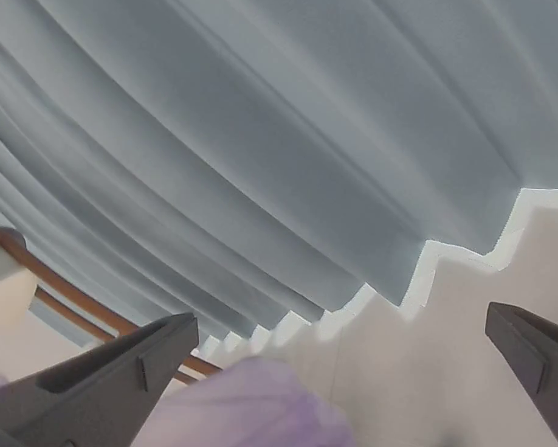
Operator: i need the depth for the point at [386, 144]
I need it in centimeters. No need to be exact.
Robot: 38 centimeters
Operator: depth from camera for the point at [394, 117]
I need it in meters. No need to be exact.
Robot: 0.37 meters
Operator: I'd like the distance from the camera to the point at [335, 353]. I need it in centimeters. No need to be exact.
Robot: 69 centimeters
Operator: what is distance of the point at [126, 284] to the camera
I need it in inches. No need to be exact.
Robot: 44 inches
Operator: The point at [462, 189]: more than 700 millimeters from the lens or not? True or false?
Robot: False
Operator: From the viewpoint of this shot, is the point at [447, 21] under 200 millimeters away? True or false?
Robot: False
